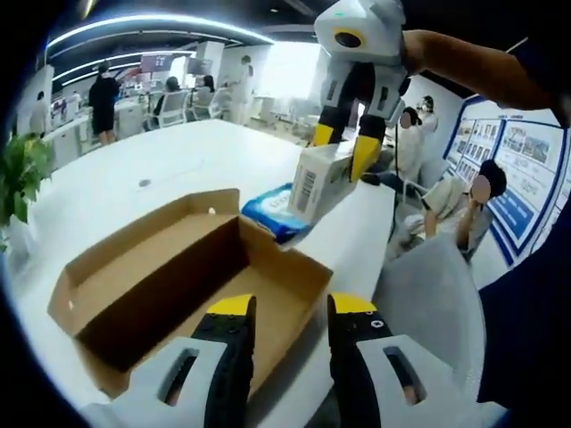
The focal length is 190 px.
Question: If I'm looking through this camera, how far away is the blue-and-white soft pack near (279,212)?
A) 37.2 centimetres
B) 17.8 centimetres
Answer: A)

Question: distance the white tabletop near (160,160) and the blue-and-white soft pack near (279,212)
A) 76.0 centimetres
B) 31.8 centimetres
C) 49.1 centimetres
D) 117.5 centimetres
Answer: C)

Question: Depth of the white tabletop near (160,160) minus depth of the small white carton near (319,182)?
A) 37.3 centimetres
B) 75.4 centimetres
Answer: A)

